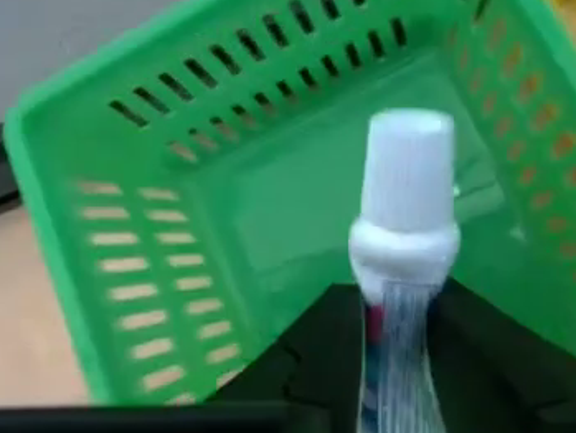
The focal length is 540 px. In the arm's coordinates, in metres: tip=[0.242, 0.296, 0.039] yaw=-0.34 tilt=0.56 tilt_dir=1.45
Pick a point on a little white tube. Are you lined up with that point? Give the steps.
Little white tube: at (401, 252)
Where the gripper would land: (388, 293)
Error right in the image: about 0.003 m
Error up in the image: about 0.006 m
Image right, in the arm's axes = (cos(yaw), sin(yaw)) = (cos(-0.34), sin(-0.34)) = (0.943, -0.333)
Image up, in the arm's axes = (-sin(yaw), cos(yaw)) = (0.333, 0.943)
Move = error right * image right + error up * image up = 0.003 * (0.943, -0.333) + 0.006 * (0.333, 0.943) = (0.005, 0.005) m
Target = tip + move = (0.242, 0.296) + (0.005, 0.005) = (0.247, 0.301) m
Distance to move = sqrt(0.005^2 + 0.005^2) = 0.007 m
Lined up (within 0.02 m)? 0.007 < 0.02, so yes
